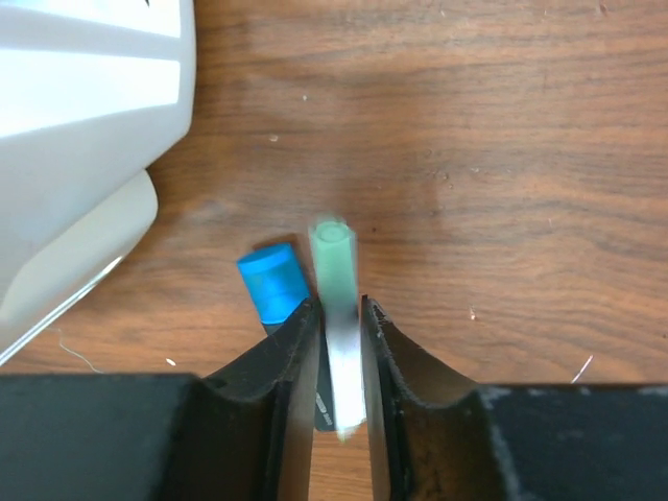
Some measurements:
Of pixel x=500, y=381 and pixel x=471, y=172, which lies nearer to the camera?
Pixel x=471, y=172
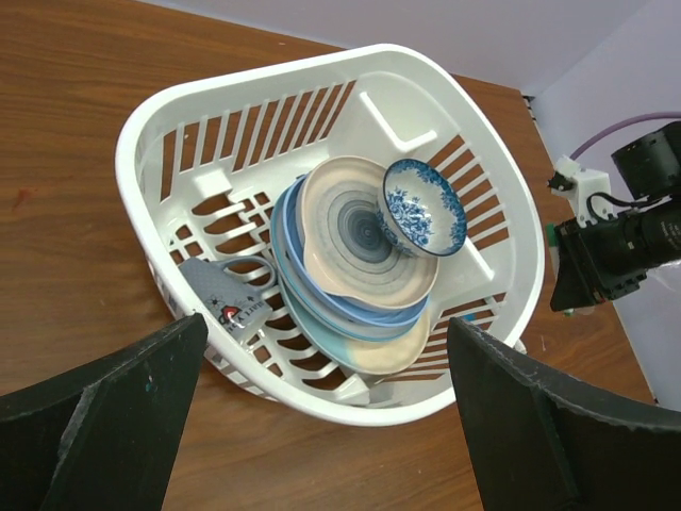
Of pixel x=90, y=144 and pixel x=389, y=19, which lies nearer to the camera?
Pixel x=90, y=144
